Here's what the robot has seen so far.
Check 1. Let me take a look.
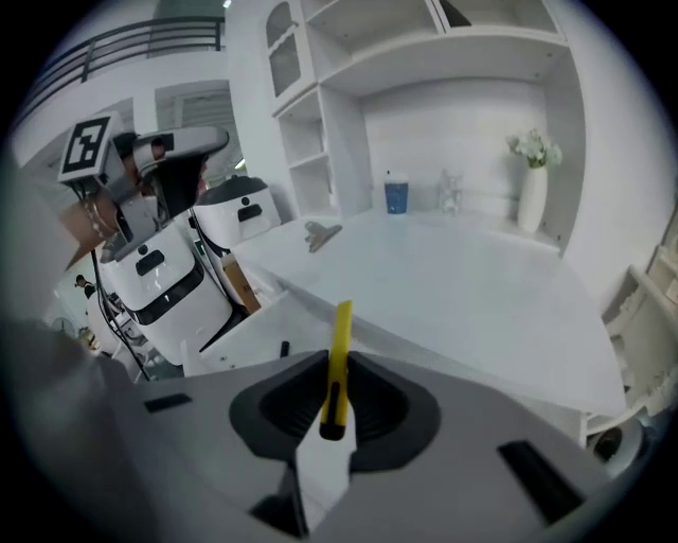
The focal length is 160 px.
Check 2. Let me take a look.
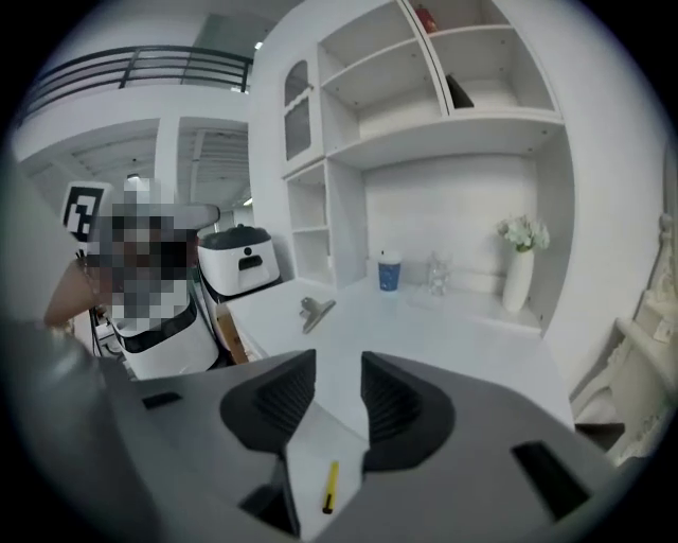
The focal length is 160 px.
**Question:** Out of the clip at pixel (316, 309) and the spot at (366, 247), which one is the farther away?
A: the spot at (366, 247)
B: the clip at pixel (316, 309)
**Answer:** A

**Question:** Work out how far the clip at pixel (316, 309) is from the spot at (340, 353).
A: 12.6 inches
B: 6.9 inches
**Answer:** B

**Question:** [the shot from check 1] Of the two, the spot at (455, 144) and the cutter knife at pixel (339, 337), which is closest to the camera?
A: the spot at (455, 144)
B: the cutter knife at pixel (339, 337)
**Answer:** B

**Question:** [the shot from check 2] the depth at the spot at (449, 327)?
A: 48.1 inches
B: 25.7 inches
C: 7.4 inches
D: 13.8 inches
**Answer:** D

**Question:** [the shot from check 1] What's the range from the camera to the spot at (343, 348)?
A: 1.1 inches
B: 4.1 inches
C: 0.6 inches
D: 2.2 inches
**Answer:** B

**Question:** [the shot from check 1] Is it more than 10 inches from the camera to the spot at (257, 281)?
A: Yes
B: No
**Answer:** A

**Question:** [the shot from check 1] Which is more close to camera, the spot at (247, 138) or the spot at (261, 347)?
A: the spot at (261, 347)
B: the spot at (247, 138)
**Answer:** A

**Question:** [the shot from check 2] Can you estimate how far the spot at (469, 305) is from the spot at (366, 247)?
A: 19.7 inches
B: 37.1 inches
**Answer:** A

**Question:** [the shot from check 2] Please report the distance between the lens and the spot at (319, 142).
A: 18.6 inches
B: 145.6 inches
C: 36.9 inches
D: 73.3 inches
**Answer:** A

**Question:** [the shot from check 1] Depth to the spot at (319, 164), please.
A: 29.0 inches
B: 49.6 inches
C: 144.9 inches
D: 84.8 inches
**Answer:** A

